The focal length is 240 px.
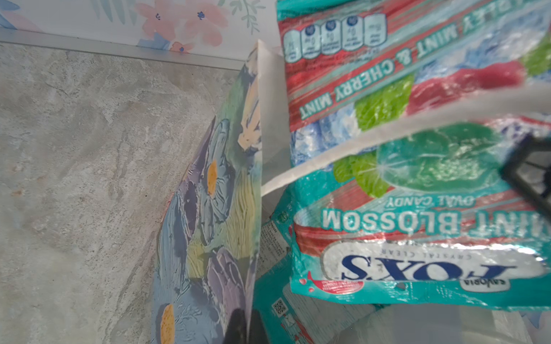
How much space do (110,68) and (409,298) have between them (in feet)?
1.44

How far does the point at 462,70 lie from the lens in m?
0.10

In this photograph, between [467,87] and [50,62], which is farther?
[50,62]

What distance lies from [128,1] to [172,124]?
0.17m

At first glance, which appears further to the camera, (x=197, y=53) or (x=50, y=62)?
(x=197, y=53)

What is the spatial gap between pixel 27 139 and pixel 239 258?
0.34 m

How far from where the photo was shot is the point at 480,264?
0.12 meters

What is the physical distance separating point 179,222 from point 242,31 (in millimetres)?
389

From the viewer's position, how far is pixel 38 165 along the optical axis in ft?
0.87

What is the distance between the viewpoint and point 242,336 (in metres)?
0.07

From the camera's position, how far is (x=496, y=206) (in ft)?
0.37

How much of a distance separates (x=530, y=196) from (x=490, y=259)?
0.094 feet

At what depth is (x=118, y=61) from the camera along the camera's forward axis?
1.168 feet

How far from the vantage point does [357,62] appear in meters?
0.11

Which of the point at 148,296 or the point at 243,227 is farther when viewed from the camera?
the point at 148,296

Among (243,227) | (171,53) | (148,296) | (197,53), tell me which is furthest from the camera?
(197,53)

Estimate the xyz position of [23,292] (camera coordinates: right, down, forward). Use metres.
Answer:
(-0.268, 0.120, 0.221)

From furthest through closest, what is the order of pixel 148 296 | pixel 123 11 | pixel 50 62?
pixel 123 11, pixel 50 62, pixel 148 296

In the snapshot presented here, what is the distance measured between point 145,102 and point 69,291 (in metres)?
0.26

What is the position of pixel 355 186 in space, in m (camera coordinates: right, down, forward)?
(0.036, 0.007, 0.117)

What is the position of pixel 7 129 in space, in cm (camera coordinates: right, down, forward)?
(-32.7, -4.9, 26.0)

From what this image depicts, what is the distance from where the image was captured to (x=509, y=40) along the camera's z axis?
3.89 inches

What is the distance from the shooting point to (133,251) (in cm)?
28.4
